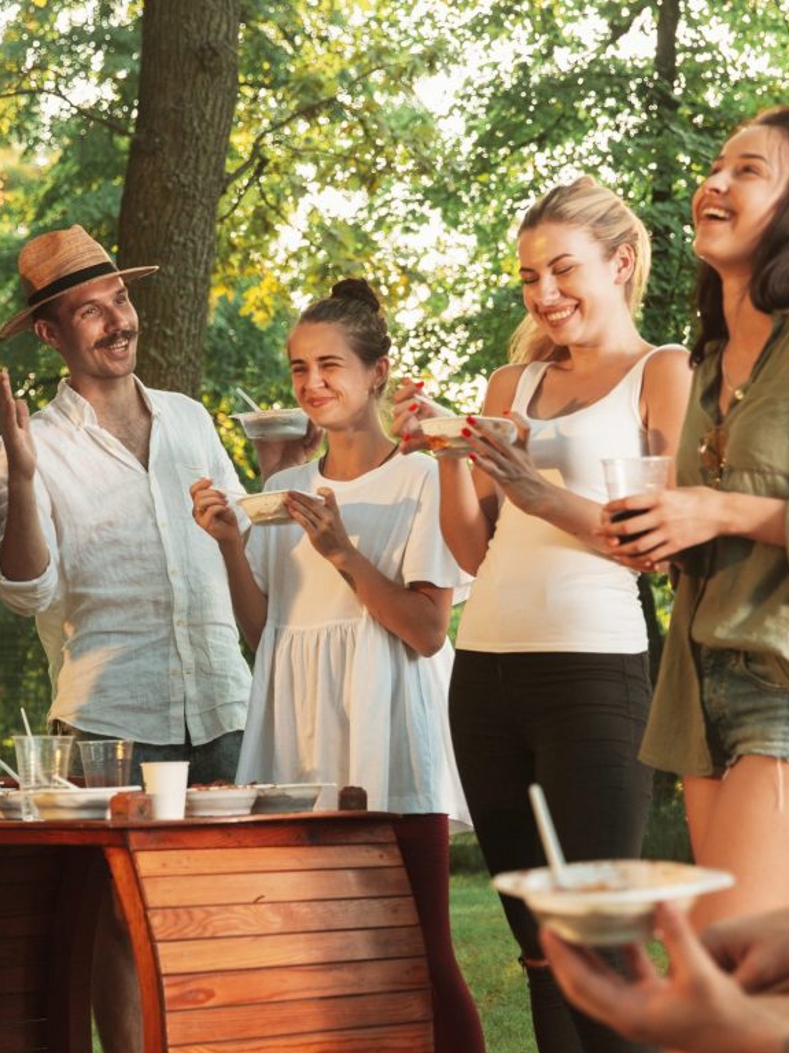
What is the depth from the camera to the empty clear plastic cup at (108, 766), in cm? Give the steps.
Edges: (76, 746), (134, 746)
Real size parallel to the image plane ≈ 11.2 cm
Size in the image = 134 − 76 = 58 px
Focal length ≈ 1920 px
Distance = focal length × real size ÷ size in the image = 1920 × 11.2 ÷ 58 = 370.8 cm
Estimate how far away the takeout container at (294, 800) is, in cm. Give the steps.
Edges: (255, 799), (337, 796)
Real size parallel to the image plane ≈ 15.3 cm
Size in the image = √((337 − 255)² + (799 − 796)²) = 82 px
Distance = focal length × real size ÷ size in the image = 1920 × 15.3 ÷ 82 = 358.2 cm
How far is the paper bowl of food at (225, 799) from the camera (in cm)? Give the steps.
Edges: (186, 800), (256, 798)
Real size parallel to the image plane ≈ 13.1 cm
Size in the image = √((256 − 186)² + (800 − 798)²) = 70 px
Distance = focal length × real size ÷ size in the image = 1920 × 13.1 ÷ 70 = 359.3 cm
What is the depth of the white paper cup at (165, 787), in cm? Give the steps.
Edges: (165, 761), (165, 820)
Real size parallel to the image plane ≈ 10.6 cm
Size in the image = 820 − 761 = 59 px
Distance = focal length × real size ÷ size in the image = 1920 × 10.6 ÷ 59 = 344.9 cm
